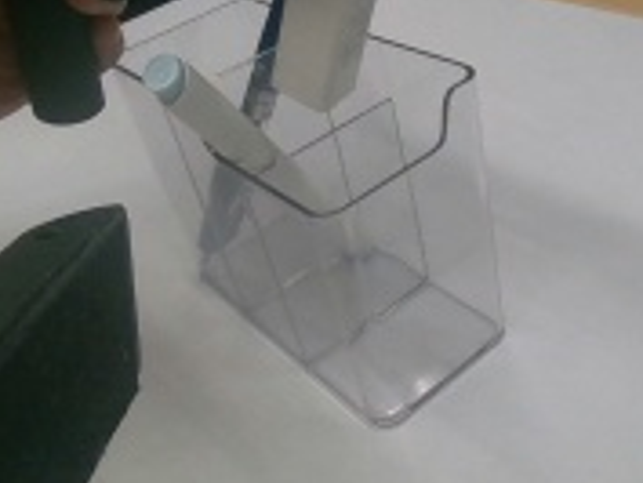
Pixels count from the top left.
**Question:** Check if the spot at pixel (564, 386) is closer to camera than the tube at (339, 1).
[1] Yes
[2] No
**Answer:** 2

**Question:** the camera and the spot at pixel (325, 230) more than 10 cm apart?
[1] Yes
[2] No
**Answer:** 1

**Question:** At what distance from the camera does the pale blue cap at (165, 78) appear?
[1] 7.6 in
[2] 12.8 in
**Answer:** 1

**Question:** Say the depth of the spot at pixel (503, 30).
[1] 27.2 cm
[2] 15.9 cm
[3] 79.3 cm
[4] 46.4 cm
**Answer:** 4

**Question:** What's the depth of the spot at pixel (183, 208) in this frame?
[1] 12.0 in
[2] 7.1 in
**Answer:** 1

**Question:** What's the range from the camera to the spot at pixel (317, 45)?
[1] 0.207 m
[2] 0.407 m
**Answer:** 1

